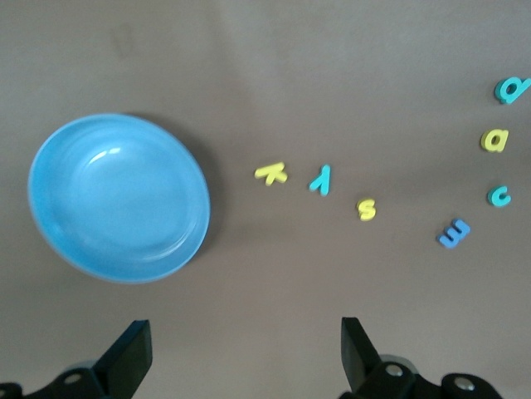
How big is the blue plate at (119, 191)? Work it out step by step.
Physical size ≈ 19.6 cm
Edges: (48, 138), (190, 257)
Size in pixels = √((190 - 48)² + (257 - 138)²) = 185 px
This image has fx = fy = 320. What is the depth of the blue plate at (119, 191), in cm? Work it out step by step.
Depth = focal length · physical size / size in pixels = 320 · 19.6 / 185 = 33.9 cm
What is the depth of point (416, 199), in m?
0.392
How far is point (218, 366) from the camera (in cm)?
47.1
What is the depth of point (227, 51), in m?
0.331
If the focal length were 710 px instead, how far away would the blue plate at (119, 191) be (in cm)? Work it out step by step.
Depth = focal length · physical size / size in pixels = 710 · 19.6 / 185 = 75.2 cm
